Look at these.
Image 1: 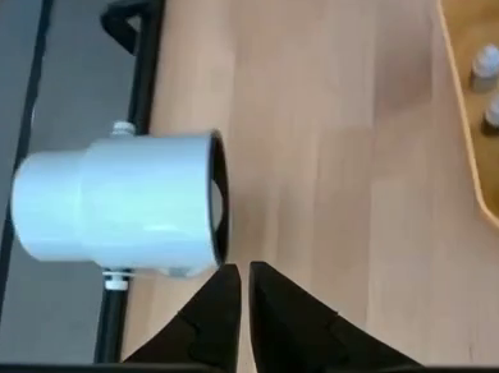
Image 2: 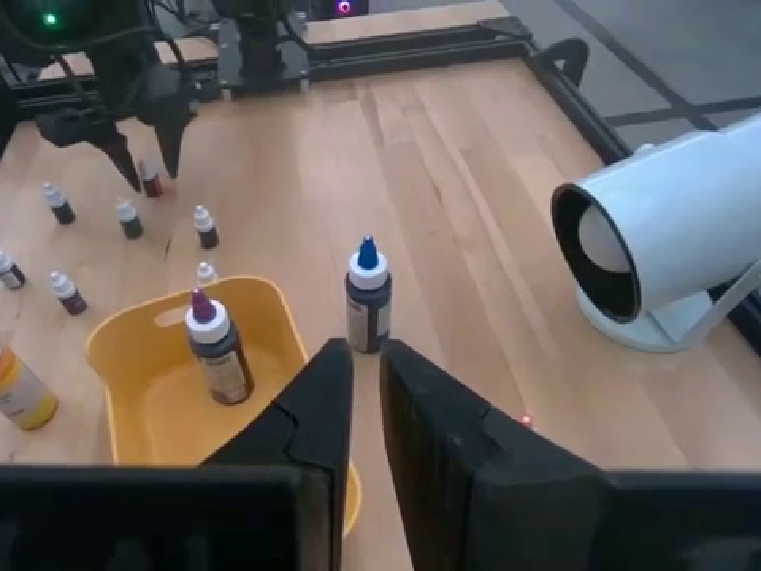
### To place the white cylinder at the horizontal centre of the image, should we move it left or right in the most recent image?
Left

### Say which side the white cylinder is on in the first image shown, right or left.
Left

